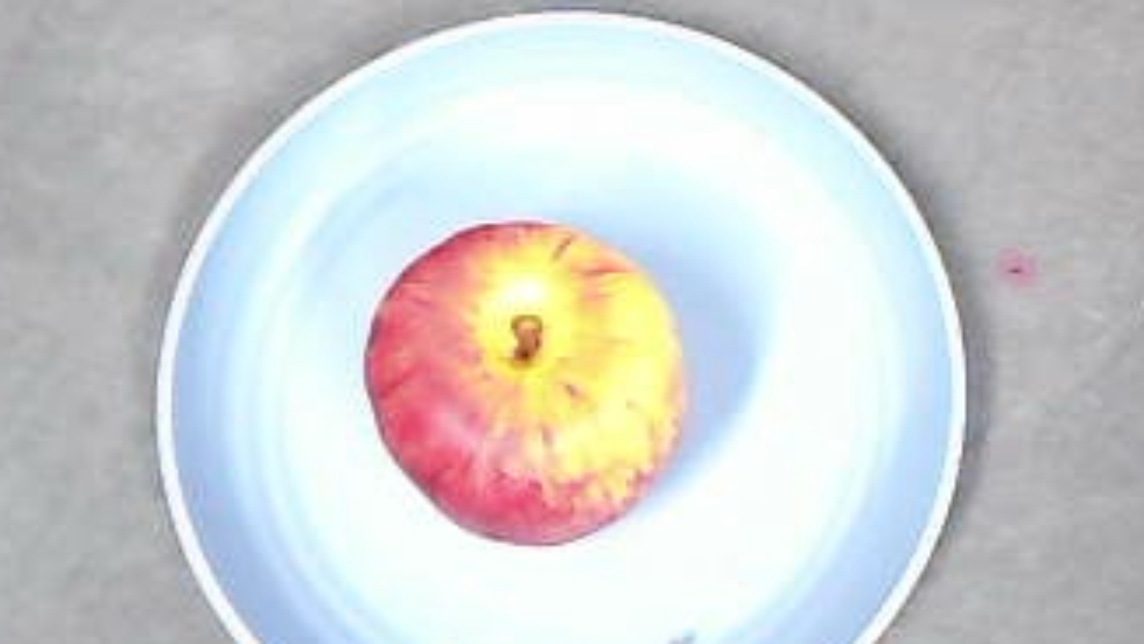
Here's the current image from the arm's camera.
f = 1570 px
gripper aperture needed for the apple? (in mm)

That'd be about 70 mm.

